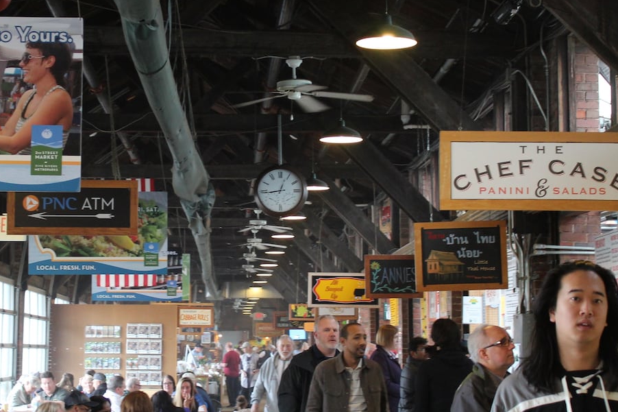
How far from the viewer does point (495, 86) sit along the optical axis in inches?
545

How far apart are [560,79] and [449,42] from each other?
53.1 inches

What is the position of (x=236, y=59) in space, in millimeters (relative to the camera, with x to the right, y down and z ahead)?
(-1048, -2118, 17252)

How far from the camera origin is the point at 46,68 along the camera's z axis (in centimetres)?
896

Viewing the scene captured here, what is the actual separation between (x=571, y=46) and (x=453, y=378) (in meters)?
4.33

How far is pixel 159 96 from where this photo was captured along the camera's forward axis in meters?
10.8

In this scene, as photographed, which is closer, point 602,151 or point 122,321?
point 602,151

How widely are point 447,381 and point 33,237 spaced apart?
1014 cm

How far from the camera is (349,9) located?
12.4 meters

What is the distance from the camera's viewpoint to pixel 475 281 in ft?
39.3

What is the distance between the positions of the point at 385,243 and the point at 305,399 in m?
11.5

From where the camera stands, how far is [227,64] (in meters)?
17.7

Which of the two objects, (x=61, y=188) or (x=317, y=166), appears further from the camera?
(x=317, y=166)

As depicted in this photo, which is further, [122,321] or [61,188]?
[122,321]

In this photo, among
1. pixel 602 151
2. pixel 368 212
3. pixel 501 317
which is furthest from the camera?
pixel 368 212

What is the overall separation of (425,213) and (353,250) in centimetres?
1134

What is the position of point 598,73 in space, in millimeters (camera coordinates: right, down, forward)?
(2636, -1208, 11087)

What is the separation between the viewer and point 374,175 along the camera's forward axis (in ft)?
54.3

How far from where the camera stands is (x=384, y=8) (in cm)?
1338

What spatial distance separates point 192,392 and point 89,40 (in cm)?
699

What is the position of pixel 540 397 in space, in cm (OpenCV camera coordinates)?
(69, 57, 362)

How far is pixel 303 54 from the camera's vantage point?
40.7 feet

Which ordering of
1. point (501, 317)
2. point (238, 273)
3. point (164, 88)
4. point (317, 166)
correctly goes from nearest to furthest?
1. point (164, 88)
2. point (501, 317)
3. point (317, 166)
4. point (238, 273)
